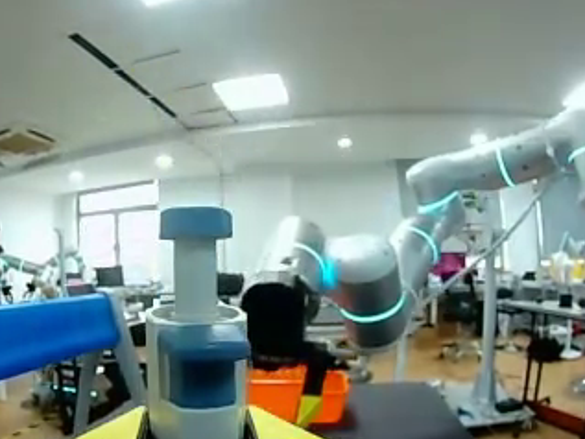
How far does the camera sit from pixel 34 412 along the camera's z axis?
2.131 metres

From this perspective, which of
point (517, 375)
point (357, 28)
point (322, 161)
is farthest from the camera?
point (322, 161)

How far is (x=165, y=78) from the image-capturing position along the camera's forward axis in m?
3.018

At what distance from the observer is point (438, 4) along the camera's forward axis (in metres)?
2.251

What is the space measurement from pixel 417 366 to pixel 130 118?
387.8 cm

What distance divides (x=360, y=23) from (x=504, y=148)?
2189 mm

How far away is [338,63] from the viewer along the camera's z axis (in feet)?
10.216

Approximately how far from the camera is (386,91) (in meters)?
3.680

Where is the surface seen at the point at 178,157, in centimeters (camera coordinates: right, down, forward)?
(-146.2, -82.7, 492.9)

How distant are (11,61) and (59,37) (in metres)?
0.480

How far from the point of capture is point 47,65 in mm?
2348

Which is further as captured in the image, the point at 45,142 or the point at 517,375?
the point at 45,142

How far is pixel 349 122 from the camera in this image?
4.238 meters

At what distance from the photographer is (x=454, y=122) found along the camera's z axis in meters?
4.223

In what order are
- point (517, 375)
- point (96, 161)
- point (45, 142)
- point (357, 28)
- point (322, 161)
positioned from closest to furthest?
1. point (357, 28)
2. point (517, 375)
3. point (45, 142)
4. point (96, 161)
5. point (322, 161)

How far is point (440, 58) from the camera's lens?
299.1 centimetres

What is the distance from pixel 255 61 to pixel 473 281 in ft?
12.096

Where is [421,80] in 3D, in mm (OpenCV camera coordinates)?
(1268, -1304, 3408)

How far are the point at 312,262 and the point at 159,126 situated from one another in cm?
397.6

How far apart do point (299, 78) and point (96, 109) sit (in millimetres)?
1932

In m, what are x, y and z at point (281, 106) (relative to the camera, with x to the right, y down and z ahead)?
(-0.075, -1.158, 3.910)

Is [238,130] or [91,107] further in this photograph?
[238,130]

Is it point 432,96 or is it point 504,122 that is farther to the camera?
point 504,122
